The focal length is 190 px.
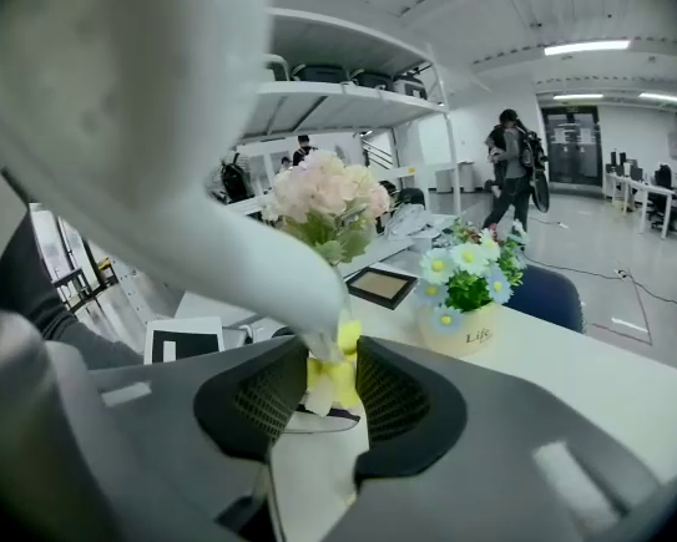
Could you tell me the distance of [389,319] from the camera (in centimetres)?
34.4

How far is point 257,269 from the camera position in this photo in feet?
0.20

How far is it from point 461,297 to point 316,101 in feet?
3.24

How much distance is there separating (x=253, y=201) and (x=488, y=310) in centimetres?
67.0

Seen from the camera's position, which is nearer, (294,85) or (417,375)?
(417,375)

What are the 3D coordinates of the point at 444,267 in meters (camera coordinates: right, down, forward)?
(0.102, -0.002, 0.169)

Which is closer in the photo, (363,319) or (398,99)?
(363,319)

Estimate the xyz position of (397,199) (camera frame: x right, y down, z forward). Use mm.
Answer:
(423, -503, 1256)

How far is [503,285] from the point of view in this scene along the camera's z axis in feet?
0.54

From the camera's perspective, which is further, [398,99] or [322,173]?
[398,99]

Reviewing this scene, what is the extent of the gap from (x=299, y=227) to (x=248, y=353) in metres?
0.17

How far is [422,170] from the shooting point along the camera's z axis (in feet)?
3.08

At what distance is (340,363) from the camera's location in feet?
0.36

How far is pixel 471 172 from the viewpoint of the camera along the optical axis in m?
3.40

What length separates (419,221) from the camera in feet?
3.43

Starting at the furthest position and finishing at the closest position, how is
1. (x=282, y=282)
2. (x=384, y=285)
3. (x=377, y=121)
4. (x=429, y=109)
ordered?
1. (x=377, y=121)
2. (x=429, y=109)
3. (x=384, y=285)
4. (x=282, y=282)

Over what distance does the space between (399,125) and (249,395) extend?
75.86 inches

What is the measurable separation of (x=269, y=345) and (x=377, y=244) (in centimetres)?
100.8

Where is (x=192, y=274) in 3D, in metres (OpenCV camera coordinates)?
(-0.047, 0.002, 0.052)

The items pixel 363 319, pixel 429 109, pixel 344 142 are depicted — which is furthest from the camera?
pixel 344 142

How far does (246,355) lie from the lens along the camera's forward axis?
0.262 feet

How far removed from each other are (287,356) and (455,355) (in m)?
0.25

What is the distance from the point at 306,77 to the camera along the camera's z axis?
1.939 ft
